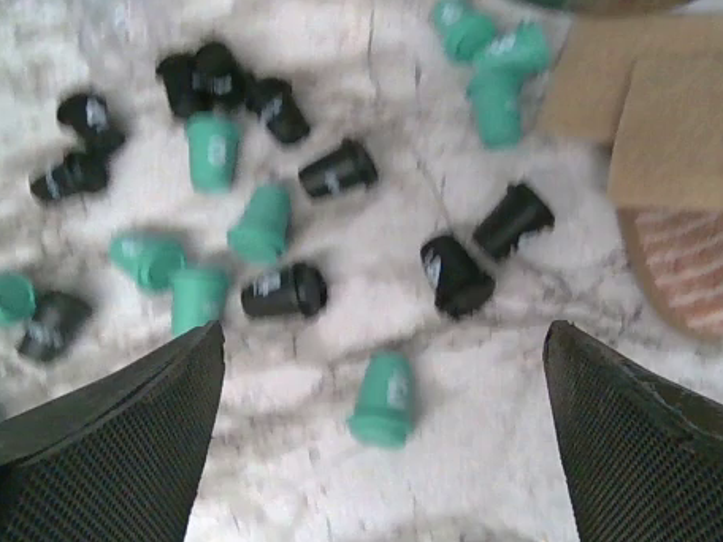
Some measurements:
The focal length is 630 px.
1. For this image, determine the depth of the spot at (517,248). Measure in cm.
Looking through the camera, the spot at (517,248) is about 34.8 cm away.
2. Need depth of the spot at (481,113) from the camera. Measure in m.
The estimated depth of the spot at (481,113) from the camera is 0.375 m.
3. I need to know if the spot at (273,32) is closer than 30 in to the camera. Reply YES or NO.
YES
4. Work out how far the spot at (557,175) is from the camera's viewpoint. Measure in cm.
The depth of the spot at (557,175) is 37.5 cm.
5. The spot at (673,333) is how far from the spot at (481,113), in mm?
The Euclidean distance from the spot at (481,113) to the spot at (673,333) measures 168 mm.
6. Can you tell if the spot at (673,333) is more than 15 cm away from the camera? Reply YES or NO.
YES
